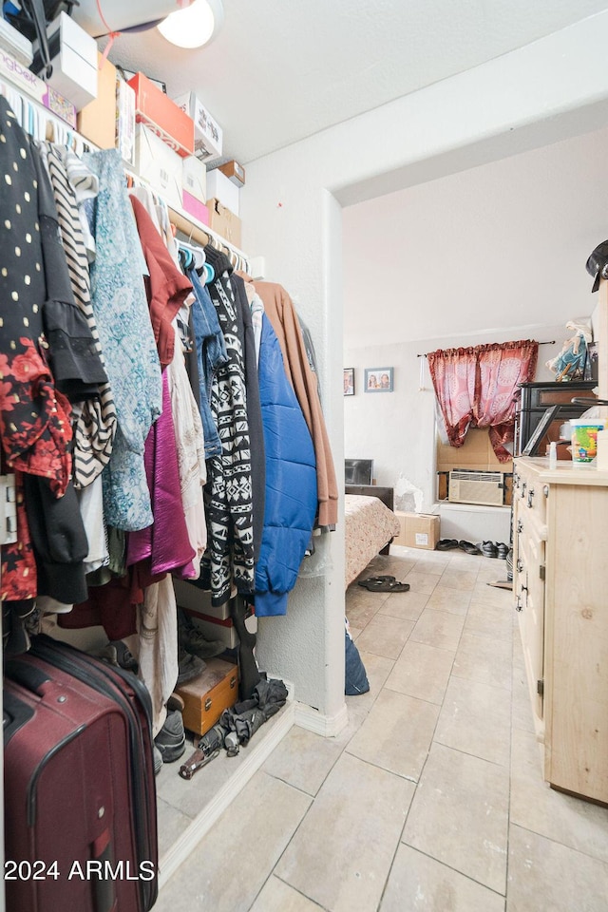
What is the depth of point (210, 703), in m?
1.431
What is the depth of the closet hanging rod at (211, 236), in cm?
117.3
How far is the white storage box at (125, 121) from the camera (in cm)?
103.8
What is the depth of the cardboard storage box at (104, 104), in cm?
97.1
